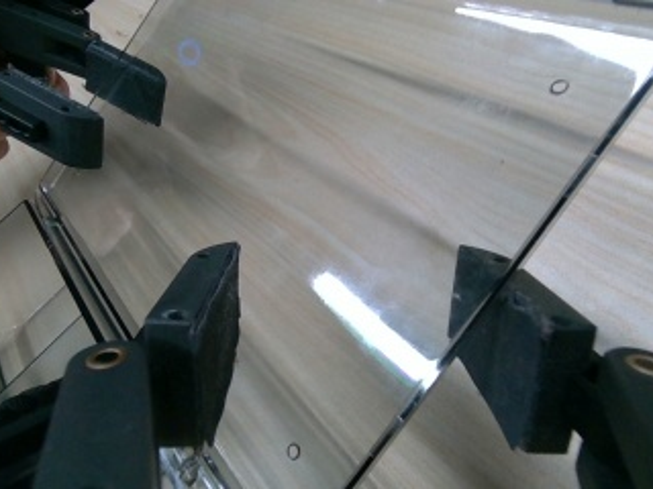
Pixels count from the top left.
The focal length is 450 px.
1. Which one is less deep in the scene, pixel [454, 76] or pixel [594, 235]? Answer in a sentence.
Pixel [594, 235] sits closer.
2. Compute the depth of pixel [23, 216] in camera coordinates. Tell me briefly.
Somewhere near 265 mm.
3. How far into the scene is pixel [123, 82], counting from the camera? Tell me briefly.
Maybe 197 mm.
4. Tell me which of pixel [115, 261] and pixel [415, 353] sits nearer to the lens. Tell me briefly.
Should be pixel [415, 353].
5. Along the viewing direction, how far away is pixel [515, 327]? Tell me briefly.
Approximately 78 mm.
